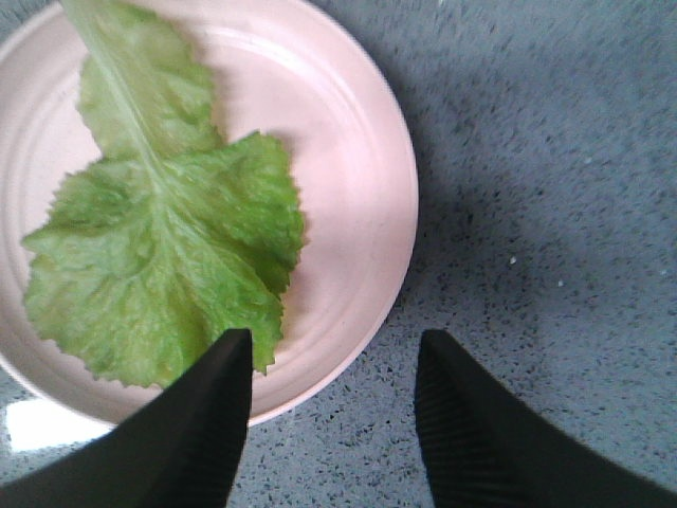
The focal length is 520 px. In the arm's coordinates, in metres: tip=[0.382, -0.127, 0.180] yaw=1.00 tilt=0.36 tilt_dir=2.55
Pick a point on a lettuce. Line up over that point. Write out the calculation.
Lettuce: pixel (167, 243)
Spot straight below the gripper: (329, 300)
Error right in the image ≈ -0.069 m
Error up in the image ≈ 0.024 m
Image right, in the arm's axes = (cos(yaw), sin(yaw)) = (cos(1.00), sin(1.00)) = (0.540, 0.841)
Image up, in the arm's axes = (-sin(yaw), cos(yaw)) = (-0.841, 0.540)
Move = error right * image right + error up * image up = -0.069 * (0.540, 0.841) + 0.024 * (-0.841, 0.540) = (-0.057, -0.045) m
Goal = tip + move = (0.382, -0.127) + (-0.057, -0.045) = (0.325, -0.172) m
Length of the move = sqrt((-0.057)^2 + (-0.045)^2) = 0.073 m
Lined up already (within 0.02 m)? 0.073 >= 0.02, so no
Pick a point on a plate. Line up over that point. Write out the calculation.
Plate: pixel (297, 82)
Spot straight below the gripper: (329, 300)
Error right in the image ≈ -0.017 m
Error up in the image ≈ 0.100 m
Image right, in the arm's axes = (cos(yaw), sin(yaw)) = (cos(1.00), sin(1.00)) = (0.540, 0.841)
Image up, in the arm's axes = (-sin(yaw), cos(yaw)) = (-0.841, 0.540)
Move = error right * image right + error up * image up = -0.017 * (0.540, 0.841) + 0.100 * (-0.841, 0.540) = (-0.093, 0.040) m
Goal = tip + move = (0.382, -0.127) + (-0.093, 0.040) = (0.289, -0.087) m
Length of the move = sqrt((-0.093)^2 + 0.040^2) = 0.101 m
Lined up already (within 0.02 m)? 0.101 >= 0.02, so no
